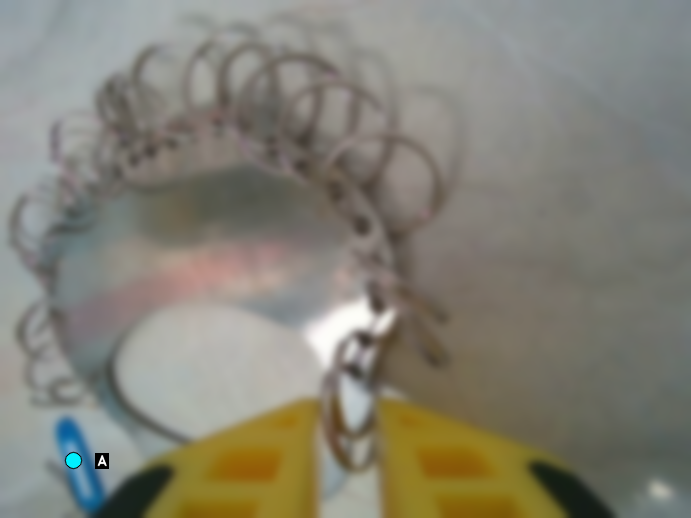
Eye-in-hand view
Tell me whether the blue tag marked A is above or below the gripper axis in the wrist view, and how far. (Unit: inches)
4.3 inches down
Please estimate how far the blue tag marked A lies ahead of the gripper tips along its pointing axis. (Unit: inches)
3.0 inches
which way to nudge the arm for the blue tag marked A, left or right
left
